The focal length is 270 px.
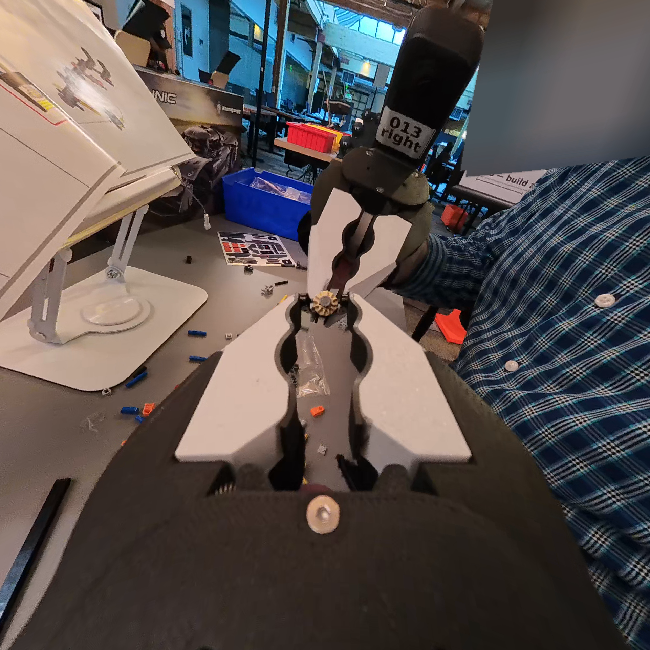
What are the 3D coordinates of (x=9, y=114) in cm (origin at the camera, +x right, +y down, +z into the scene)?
(-19.3, -12.9, 16.7)

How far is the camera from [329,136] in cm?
174.6

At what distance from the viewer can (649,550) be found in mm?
171

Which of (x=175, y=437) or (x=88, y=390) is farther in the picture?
(x=88, y=390)

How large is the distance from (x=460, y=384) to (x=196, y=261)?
1.811 feet

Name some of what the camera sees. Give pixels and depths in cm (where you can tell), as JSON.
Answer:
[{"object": "orange connector", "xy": [317, 411], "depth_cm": 32.6}, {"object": "white stand", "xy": [123, 334], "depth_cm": 34.8}, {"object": "instruction booklet", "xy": [70, 105]}, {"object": "tan gear", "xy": [325, 302], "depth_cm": 14.0}, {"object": "sticker sheet", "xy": [255, 249], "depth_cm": 63.1}, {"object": "small plastic bag", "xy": [311, 366], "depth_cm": 39.0}]

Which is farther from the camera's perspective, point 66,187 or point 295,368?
point 295,368

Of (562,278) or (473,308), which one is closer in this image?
(562,278)

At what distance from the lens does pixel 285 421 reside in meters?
0.071

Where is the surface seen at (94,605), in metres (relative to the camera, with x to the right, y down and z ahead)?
(-0.033, 0.041, 0.040)

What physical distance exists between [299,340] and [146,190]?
0.262m

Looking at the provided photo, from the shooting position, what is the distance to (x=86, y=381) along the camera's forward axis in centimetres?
28.9

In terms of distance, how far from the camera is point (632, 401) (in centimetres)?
17.7

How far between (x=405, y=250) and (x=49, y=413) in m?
0.353

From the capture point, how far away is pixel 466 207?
3915 mm

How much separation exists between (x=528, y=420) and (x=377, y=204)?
0.214m

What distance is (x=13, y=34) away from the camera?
0.770 feet

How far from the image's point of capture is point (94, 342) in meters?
0.328
